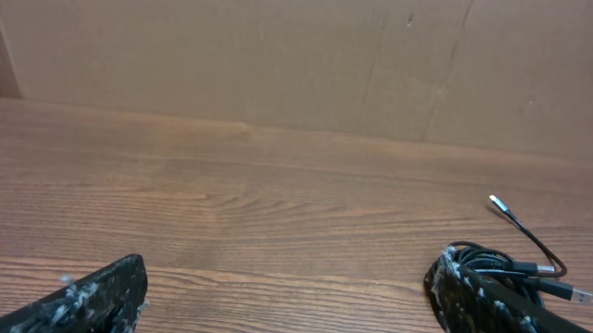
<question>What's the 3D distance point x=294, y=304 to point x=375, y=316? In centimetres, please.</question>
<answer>Approximately 7.5 centimetres.</answer>
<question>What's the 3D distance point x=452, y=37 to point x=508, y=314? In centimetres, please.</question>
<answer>Approximately 60.0 centimetres.</answer>
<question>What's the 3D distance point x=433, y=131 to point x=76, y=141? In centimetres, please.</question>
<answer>Approximately 66.1 centimetres.</answer>
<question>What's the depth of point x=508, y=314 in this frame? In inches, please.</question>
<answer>About 2.6 inches from the camera.</answer>
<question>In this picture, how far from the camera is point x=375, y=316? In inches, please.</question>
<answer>I'd say 10.7 inches.</answer>
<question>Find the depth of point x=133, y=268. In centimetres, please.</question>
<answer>Point x=133, y=268 sits about 8.9 centimetres away.</answer>
